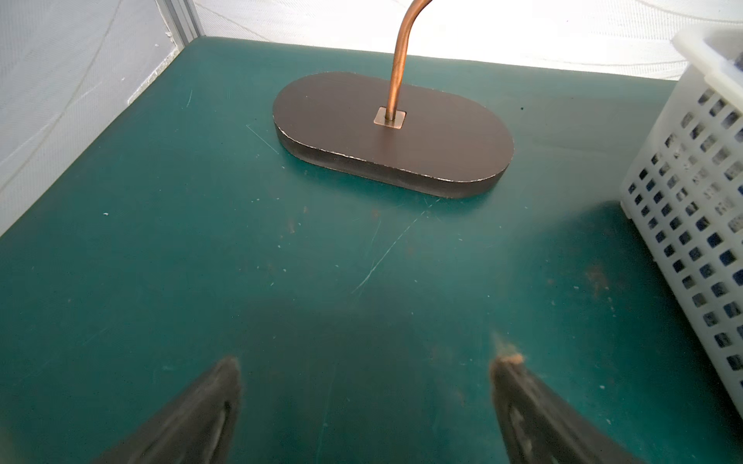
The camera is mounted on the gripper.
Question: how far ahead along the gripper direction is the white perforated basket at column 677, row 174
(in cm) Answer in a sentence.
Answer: To be level with the white perforated basket at column 677, row 174, the gripper must still advance 9.4 centimeters.

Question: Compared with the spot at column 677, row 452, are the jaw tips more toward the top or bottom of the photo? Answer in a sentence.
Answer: The jaw tips are closer to the top edge than the spot at column 677, row 452.

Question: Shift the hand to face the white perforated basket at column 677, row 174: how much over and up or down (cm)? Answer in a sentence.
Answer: Lining the jaws up with the white perforated basket at column 677, row 174 requires a translation of 19.1 centimeters right and 4.3 centimeters up.

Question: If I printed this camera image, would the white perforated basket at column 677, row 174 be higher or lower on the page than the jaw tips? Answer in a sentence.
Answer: The white perforated basket at column 677, row 174 is higher in the camera image.

